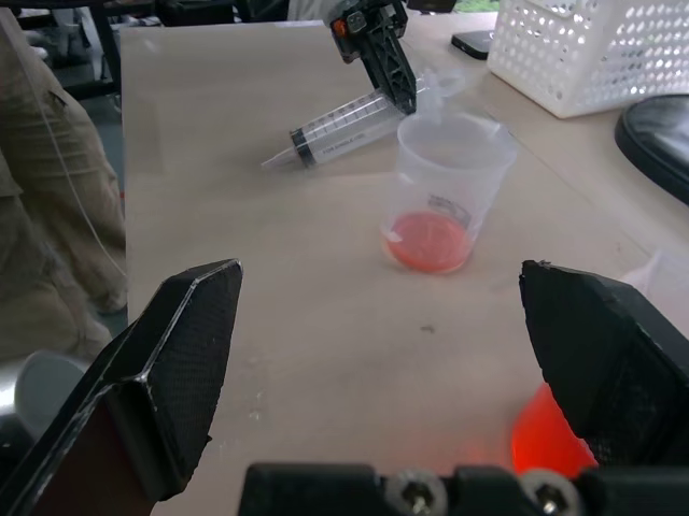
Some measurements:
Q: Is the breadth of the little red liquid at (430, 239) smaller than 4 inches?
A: Yes
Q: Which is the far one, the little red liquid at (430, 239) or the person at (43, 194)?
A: The person
